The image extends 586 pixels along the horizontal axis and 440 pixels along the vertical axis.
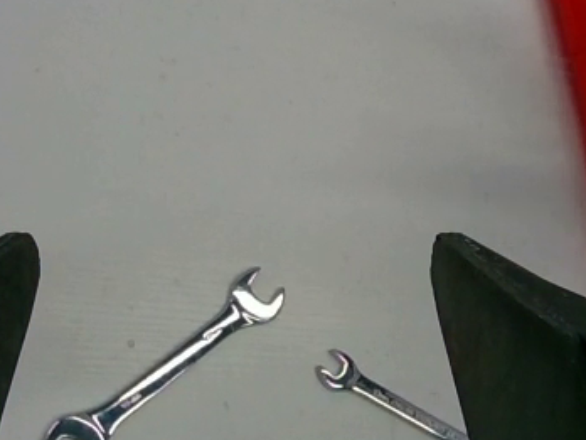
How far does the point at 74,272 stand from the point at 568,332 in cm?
34.3

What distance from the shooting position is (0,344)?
129 mm

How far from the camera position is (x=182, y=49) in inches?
18.35

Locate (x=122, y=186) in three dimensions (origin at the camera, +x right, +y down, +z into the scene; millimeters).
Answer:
(-109, -22, 416)

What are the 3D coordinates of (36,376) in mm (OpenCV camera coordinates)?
(-142, 87, 363)

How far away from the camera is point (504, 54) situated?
593 millimetres

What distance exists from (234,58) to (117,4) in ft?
0.306

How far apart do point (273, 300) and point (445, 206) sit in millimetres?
164

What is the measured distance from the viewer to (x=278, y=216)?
17.79 inches

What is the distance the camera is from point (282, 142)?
1.551ft

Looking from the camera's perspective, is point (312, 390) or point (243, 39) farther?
point (243, 39)

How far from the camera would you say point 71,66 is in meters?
0.429

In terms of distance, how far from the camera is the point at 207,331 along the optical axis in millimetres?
407

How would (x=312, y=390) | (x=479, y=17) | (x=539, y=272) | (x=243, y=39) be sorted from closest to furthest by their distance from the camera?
(x=312, y=390), (x=243, y=39), (x=539, y=272), (x=479, y=17)

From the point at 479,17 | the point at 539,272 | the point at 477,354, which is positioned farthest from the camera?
the point at 479,17

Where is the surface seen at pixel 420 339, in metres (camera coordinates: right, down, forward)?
(0.087, 0.081, 0.463)

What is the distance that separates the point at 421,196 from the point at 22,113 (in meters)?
0.290

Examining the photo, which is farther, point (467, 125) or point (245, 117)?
point (467, 125)

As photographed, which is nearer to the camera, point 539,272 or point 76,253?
point 76,253

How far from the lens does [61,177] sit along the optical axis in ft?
1.321

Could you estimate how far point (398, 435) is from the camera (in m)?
0.434

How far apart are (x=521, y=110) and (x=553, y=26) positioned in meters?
0.120
